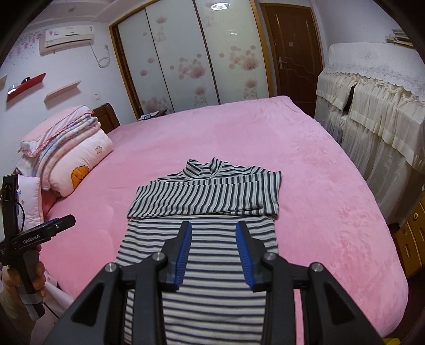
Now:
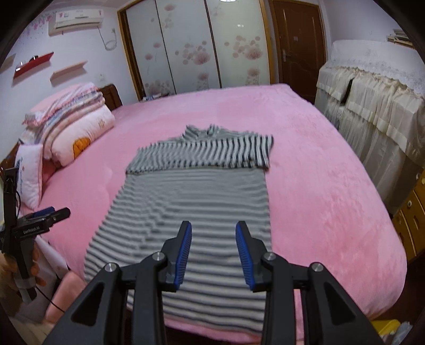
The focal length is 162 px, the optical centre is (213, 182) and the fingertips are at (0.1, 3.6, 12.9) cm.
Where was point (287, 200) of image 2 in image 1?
[297, 253]
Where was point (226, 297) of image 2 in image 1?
out of view
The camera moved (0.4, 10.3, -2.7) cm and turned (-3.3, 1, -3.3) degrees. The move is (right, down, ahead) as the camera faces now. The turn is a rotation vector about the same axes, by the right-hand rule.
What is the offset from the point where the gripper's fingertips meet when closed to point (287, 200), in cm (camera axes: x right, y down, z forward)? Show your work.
Same point in image 1: (297, 253)
Lens distortion: too large to triangulate
Depth: about 32.5 cm
Right of the camera: about 16.0 cm
Down from the camera: about 4.0 cm
Offset = (right, down, depth) - fingertips = (16.0, 4.0, 32.5) - (0.1, 3.6, 12.9) = (15.9, 0.4, 19.6) cm
Would the fingertips close on that exact spot? no
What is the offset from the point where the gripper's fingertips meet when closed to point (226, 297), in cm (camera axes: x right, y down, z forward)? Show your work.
Same point in image 1: out of view, so can't triangulate
Depth: about 20.6 cm
Right of the camera: about 1.9 cm
Down from the camera: about 17.9 cm
Offset = (right, down, depth) - fingertips = (1.9, 17.9, 20.6) - (0.1, 3.6, 12.9) = (1.8, 14.3, 7.7) cm
Would the fingertips close on that exact spot? no
